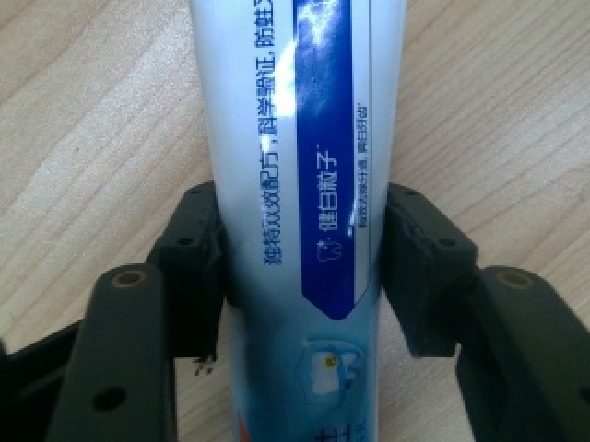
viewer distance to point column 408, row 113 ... 10.4cm
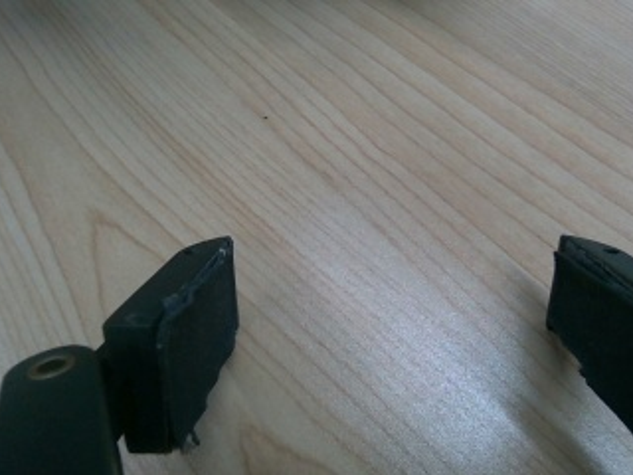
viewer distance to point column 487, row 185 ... 11.8cm
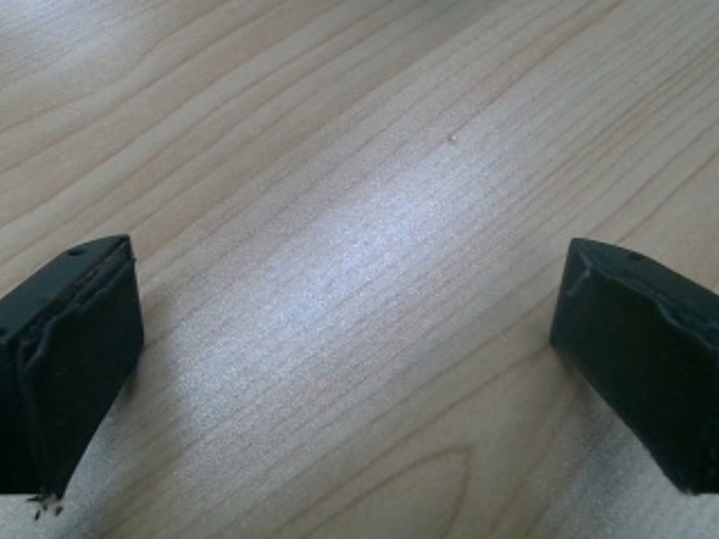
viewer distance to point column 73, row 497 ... 8.3cm
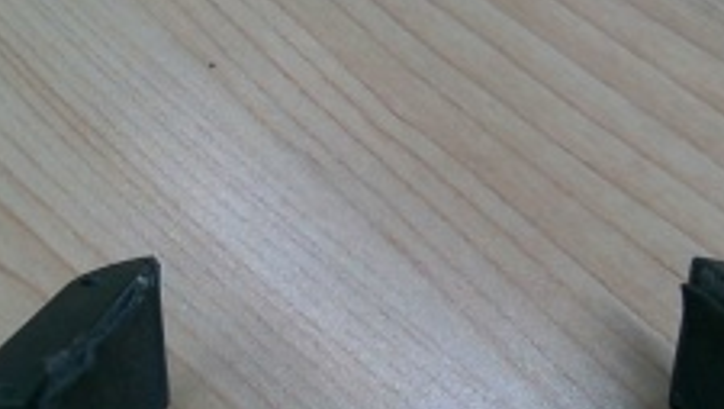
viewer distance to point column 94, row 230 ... 11.7cm
